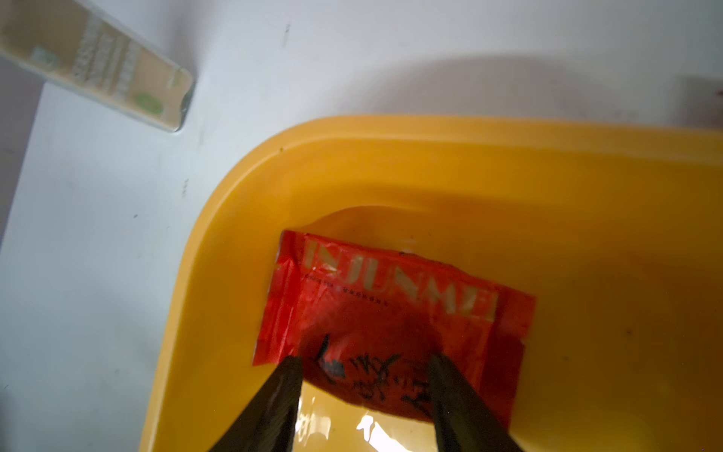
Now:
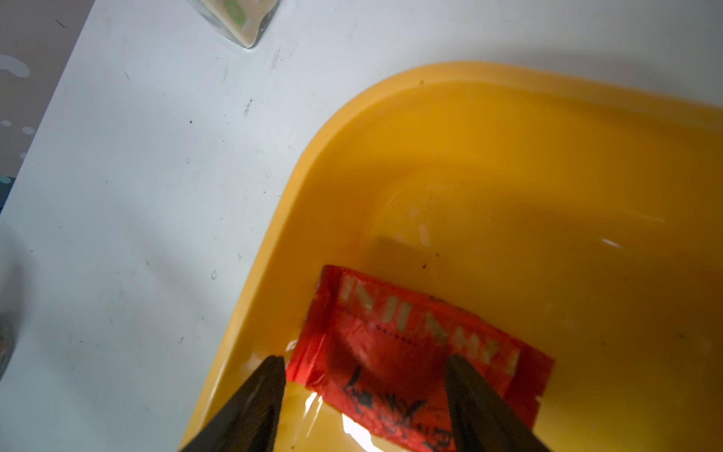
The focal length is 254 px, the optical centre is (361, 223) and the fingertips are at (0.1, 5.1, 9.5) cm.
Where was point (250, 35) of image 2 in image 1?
[172, 119]
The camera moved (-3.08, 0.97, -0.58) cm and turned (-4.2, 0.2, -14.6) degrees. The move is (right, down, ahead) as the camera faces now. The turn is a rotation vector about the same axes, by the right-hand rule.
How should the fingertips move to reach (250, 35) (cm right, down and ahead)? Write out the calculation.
Same point in image 1: (172, 119)
Lens distortion: small
With the camera's turn undone = (172, 119) rotated by (4.2, -0.2, 14.6) degrees = (199, 49)
Shift in x = 199 - 250 = -51 px
Pixels from centre = 199 - 361 = -162 px
Depth = (focal length * move right - pixels from centre * move ahead) / shift = (254 * (-3.08) - (-162) * (-0.58)) / (-51) = (-782.32 - 93.96) / (-51) = -876.28 / (-51) = 17.2 cm
Right of the camera ~ -7.6 cm
Down from the camera ~ -11.9 cm
Offset = (right, down, depth) - fingertips = (-7.6, -11.9, 17.2) - (0.1, 5.1, 9.5) = (-7.7, -17.0, 7.7) cm
Between the fingers? no
